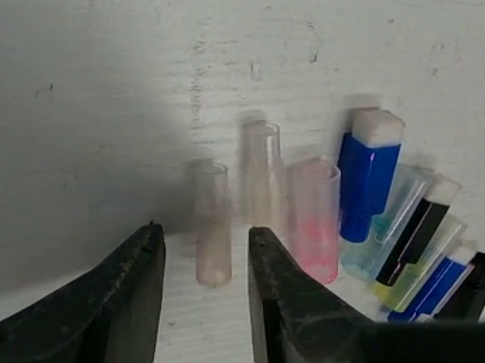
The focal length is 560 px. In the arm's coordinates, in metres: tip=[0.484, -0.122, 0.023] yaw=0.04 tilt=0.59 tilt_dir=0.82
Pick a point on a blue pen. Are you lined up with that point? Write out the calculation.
Blue pen: at (371, 149)
Going straight down, the gripper lands at: (194, 226)
Offset right in the image ≈ 0.049 m
Offset up in the image ≈ 0.019 m
Image right, in the arm's axes = (cos(yaw), sin(yaw)) = (cos(0.04), sin(0.04)) = (0.999, 0.040)
Image up, in the arm's axes = (-sin(yaw), cos(yaw)) = (-0.040, 0.999)
Move = offset right × image right + offset up × image up = 0.049 × (0.999, 0.040) + 0.019 × (-0.040, 0.999) = (0.048, 0.021) m
Target = tip + move = (0.484, -0.122) + (0.048, 0.021) = (0.532, -0.101) m
Length of the move = √(0.048² + 0.021²) = 0.052 m
Lined up (within 0.02 m)? 0.052 ≥ 0.02, so no
